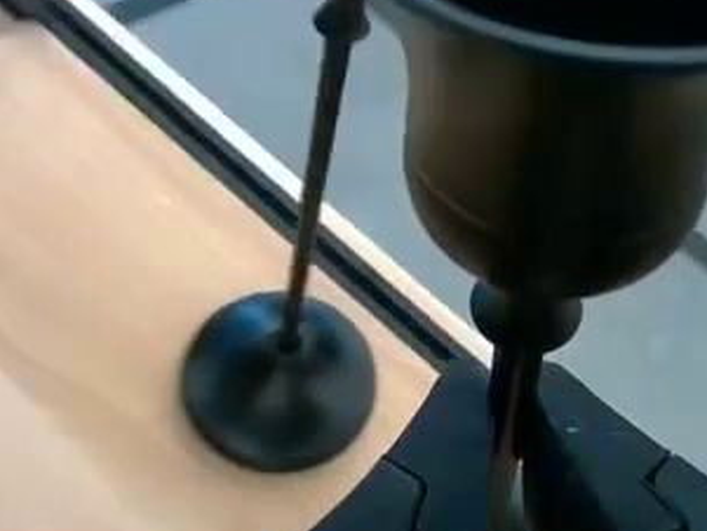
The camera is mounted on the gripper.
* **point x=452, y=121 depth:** 7.2 cm
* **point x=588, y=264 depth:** 7.8 cm
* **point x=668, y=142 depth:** 6.6 cm
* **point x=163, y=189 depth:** 32.7 cm
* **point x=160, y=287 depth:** 30.1 cm
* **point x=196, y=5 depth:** 172.9 cm
